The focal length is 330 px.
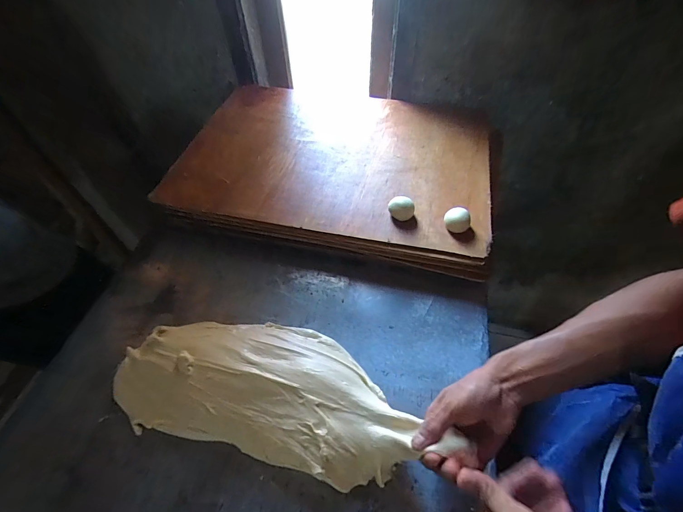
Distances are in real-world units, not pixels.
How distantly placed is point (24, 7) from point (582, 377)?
4.528 ft

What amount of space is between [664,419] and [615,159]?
0.814 metres

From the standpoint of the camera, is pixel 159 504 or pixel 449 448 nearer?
pixel 449 448

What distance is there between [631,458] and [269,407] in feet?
1.303

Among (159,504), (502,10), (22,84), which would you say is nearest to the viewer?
(159,504)

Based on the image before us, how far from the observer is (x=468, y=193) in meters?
0.595

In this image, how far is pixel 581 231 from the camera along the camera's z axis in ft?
3.381

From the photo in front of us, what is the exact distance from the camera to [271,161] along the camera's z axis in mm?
667

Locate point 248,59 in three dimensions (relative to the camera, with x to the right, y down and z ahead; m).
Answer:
(-0.242, -0.512, 0.859)

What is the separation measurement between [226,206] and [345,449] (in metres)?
0.437

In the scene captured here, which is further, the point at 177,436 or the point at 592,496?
the point at 177,436

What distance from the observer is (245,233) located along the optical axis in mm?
610

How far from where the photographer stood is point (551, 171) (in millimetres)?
896

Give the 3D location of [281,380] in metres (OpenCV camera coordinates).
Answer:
(-0.077, 0.159, 0.422)

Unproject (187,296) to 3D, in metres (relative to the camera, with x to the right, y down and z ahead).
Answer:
(-0.258, 0.068, 0.552)

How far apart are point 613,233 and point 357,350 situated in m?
0.990

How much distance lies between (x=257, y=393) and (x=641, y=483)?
41.2 centimetres

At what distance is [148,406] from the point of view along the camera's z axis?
43.3cm

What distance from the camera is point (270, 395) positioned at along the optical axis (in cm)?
41.6

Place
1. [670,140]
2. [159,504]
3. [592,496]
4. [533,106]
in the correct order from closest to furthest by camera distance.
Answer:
[592,496]
[159,504]
[533,106]
[670,140]

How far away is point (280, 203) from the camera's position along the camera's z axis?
1.960ft

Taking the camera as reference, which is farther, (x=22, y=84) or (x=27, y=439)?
(x=22, y=84)

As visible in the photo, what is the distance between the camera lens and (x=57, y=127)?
1.082 metres
